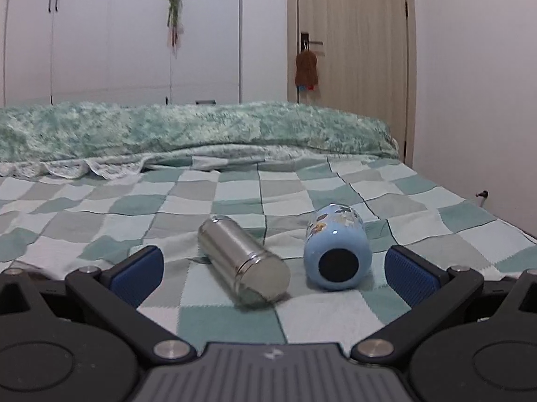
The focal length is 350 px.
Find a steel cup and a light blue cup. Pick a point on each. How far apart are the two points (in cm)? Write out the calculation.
Steel cup: at (243, 264), depth ~ 36.2 cm
Light blue cup: at (337, 255), depth ~ 37.7 cm
Gap in the image plane ~ 10.4 cm
Depth gap = 37.7 - 36.2 = 1.5 cm
Total distance = sqrt(gap in the image plane**2 + depth gap**2) = sqrt(10.4**2 + 1.5**2) = 10.5 cm
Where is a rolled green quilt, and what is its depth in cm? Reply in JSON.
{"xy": [165, 131], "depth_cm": 99.6}
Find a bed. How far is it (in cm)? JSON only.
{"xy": [44, 224], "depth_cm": 52.3}
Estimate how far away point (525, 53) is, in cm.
130.8
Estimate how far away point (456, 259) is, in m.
0.41
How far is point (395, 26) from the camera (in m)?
2.19
